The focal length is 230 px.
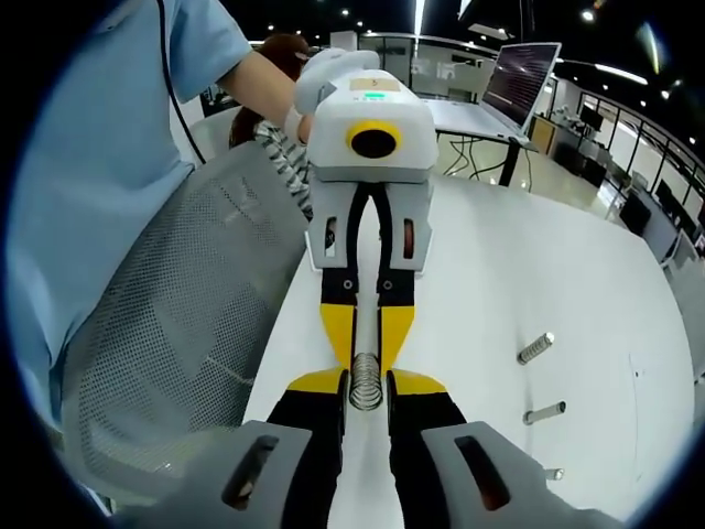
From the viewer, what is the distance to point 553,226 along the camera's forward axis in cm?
38.0

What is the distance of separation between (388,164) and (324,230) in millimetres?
56

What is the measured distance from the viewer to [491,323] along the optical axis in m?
0.246

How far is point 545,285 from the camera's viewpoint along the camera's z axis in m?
0.278

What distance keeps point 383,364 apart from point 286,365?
13.3 cm

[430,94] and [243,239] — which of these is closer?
[243,239]

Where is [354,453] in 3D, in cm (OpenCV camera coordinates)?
(-0.7, 16.5, 16.2)

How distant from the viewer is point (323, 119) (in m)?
0.095

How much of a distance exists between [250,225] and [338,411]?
0.255 metres

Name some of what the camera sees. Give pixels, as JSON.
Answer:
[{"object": "mesh chair", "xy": [186, 331]}]

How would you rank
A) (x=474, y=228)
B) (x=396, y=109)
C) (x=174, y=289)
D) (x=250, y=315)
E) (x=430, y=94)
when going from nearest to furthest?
(x=396, y=109) < (x=174, y=289) < (x=250, y=315) < (x=474, y=228) < (x=430, y=94)

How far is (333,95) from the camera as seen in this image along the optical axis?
90 mm

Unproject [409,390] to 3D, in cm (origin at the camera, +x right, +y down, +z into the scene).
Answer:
(2.0, 5.1, 8.8)

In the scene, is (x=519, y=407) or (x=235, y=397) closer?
(x=519, y=407)

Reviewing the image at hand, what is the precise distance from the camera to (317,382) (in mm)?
93

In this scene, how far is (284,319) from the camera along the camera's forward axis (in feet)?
0.847

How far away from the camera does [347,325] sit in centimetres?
13.4

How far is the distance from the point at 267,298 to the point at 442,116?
0.493 metres
